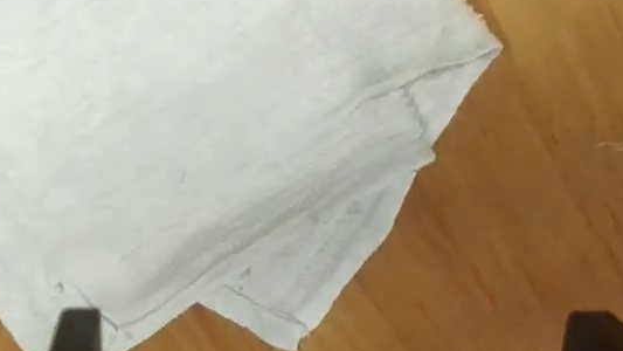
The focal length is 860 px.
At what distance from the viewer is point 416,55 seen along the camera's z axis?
0.356 m

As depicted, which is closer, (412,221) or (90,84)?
(90,84)

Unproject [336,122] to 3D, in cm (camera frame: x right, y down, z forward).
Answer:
(0.9, -2.2, 35.8)

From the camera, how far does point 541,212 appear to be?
38.9cm

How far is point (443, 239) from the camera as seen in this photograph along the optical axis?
0.390 m

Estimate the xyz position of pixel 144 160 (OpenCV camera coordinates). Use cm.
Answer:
(-7.0, -0.6, 35.3)

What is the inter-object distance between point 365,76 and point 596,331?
210 millimetres

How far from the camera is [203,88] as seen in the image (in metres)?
0.349

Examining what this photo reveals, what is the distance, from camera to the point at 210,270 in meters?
0.370

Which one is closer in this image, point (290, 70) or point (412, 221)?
point (290, 70)

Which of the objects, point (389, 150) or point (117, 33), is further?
point (389, 150)

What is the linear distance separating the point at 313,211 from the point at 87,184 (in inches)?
3.82

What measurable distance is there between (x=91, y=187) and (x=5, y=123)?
45mm

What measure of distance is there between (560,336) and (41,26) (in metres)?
0.265

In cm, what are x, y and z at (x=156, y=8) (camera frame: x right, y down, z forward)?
(-6.2, -6.7, 34.2)

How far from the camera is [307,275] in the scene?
37.7cm

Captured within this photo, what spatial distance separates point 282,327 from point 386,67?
12.2cm

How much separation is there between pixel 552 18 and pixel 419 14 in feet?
0.182

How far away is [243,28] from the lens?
0.346m

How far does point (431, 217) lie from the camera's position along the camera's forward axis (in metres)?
0.386

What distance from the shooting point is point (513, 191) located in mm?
386
